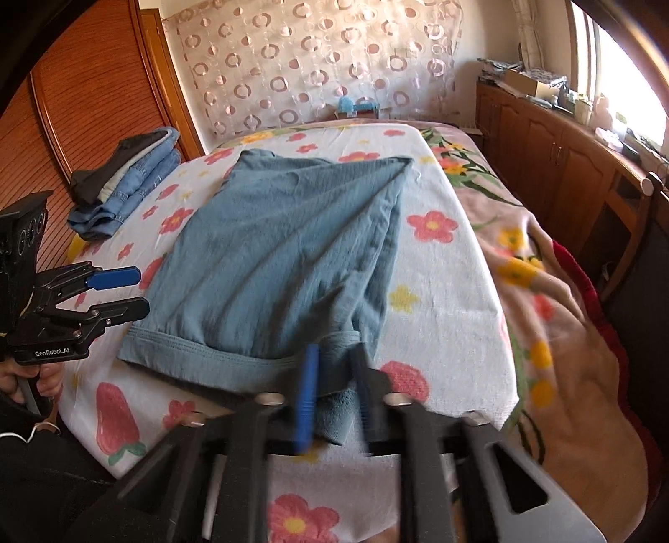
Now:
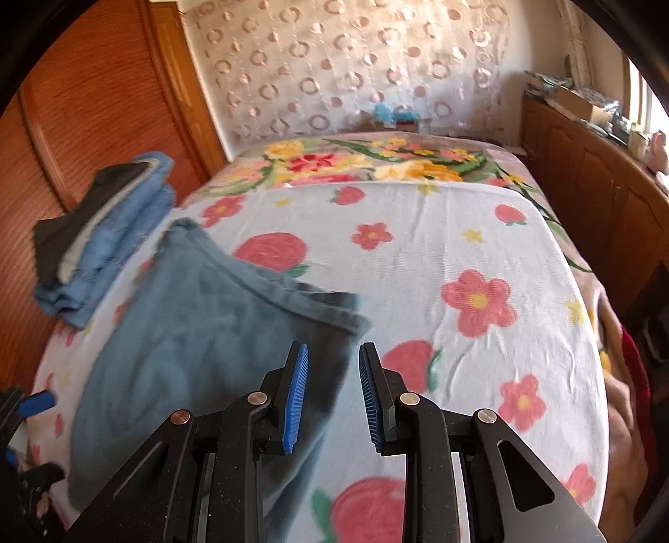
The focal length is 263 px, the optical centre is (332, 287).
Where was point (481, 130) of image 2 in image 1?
[437, 115]
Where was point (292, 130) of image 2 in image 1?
[264, 125]
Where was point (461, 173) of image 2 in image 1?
hidden
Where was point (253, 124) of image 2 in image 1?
[228, 121]
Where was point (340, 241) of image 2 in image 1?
[290, 152]
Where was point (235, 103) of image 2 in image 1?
[212, 103]
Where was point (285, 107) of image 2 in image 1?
[258, 104]
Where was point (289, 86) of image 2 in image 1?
[261, 85]
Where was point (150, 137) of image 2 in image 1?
[141, 129]
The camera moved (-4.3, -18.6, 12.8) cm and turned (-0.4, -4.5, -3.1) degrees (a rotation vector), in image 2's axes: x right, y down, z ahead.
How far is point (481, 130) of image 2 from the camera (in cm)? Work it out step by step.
In image 1: (437, 115)
Lens distortion: too large to triangulate
Depth by eye ≈ 140.2 cm
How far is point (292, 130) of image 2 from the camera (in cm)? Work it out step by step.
In image 1: (264, 125)
Lens distortion: too large to triangulate
Depth by eye ≈ 178.3 cm
